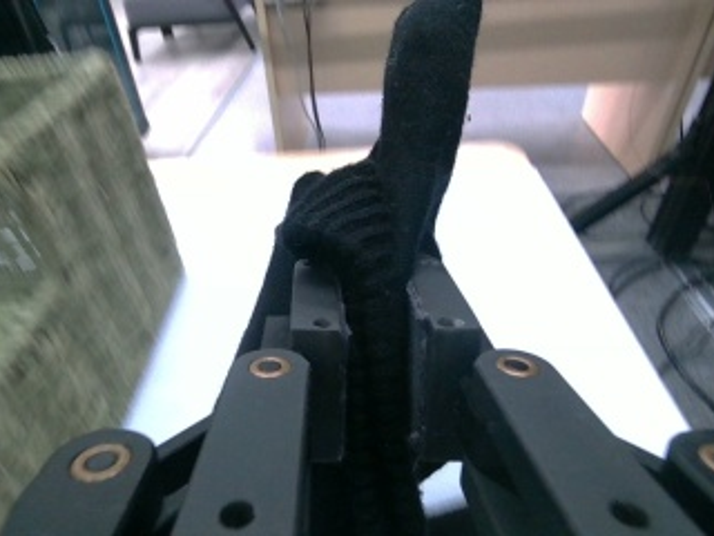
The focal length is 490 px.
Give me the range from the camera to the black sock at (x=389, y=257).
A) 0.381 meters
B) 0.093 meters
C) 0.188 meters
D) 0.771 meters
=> B
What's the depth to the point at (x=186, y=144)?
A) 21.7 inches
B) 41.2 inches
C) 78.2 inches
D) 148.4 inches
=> C
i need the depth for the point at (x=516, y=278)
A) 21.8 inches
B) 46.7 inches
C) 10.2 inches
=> C
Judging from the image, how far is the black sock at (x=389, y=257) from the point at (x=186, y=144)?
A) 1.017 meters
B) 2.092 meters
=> B
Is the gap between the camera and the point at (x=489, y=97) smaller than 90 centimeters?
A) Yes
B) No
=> B
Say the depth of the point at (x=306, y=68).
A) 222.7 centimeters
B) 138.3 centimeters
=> B
